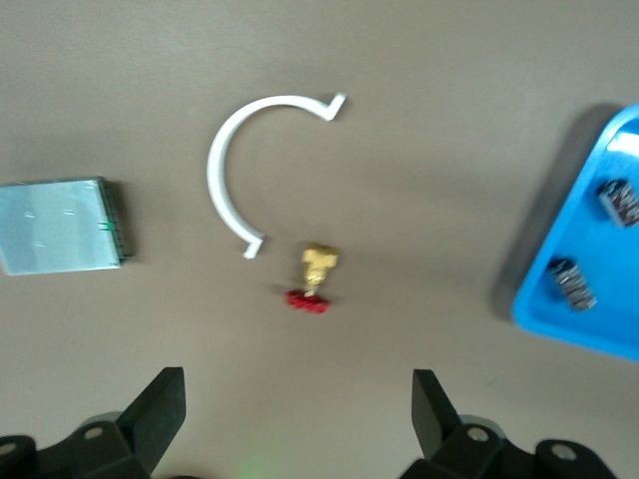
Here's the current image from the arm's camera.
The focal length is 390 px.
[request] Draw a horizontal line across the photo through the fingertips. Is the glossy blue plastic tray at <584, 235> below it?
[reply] No.
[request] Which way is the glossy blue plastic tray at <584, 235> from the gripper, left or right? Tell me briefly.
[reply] Easy: right.
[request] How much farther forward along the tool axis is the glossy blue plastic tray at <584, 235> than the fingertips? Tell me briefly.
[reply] About 28.2 cm along the axis.
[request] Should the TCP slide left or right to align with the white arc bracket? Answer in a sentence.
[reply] I'm going with right.
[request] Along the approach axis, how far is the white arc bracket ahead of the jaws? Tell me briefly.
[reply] About 22.8 cm, forward only.
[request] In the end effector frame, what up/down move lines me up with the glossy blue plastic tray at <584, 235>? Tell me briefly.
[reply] Estimate: 4.8 cm up.
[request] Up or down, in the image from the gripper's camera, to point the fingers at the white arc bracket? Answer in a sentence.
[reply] Shift up, then it points at the white arc bracket.
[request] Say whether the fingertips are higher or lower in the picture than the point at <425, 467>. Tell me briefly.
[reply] In the picture, the fingertips appear higher than the point at <425, 467>.
